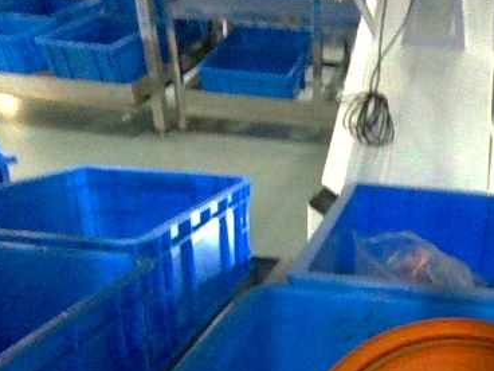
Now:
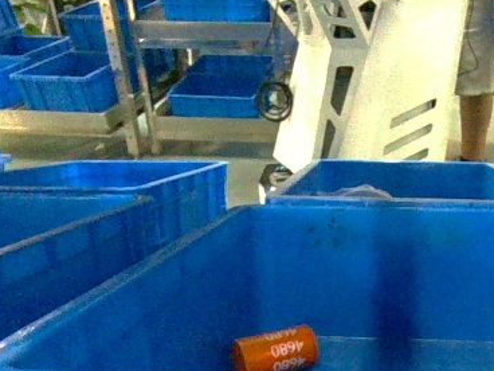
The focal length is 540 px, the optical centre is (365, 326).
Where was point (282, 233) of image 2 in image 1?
[306, 324]
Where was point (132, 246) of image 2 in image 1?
[123, 327]
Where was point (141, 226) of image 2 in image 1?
[137, 298]
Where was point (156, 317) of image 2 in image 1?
out of view
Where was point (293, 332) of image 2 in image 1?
out of view
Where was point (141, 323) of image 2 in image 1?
out of view
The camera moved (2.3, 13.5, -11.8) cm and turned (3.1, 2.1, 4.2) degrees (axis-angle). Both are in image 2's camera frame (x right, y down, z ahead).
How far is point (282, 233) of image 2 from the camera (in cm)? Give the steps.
Match in image 1: (306, 324)
Lens distortion: small
Corrected for the turn = (306, 324) rotated by (-3.1, -2.1, -4.2) degrees = (287, 358)
Shift in y = 358 - 233 = 125 px
Pixels from centre = 358 - 326 = 32 px
Depth = (focal length * move down - pixels from centre * move ahead) / shift = (540 * 13.5 - 32 * (-11.8)) / 125 = (7290 - (-377.6)) / 125 = 7667.6 / 125 = 61.3 cm
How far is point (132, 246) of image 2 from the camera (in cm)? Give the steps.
Match in image 1: (123, 327)
Lens distortion: small
Corrected for the turn = (123, 327) rotated by (-3.1, -2.1, -4.2) degrees = (100, 375)
Shift in y = 375 - 246 = 129 px
Pixels from centre = 375 - 326 = 49 px
Depth = (focal length * move down - pixels from centre * move ahead) / shift = (540 * 13.5 - 49 * (-11.8)) / 129 = (7290 - (-578.2)) / 129 = 7868.2 / 129 = 61.0 cm
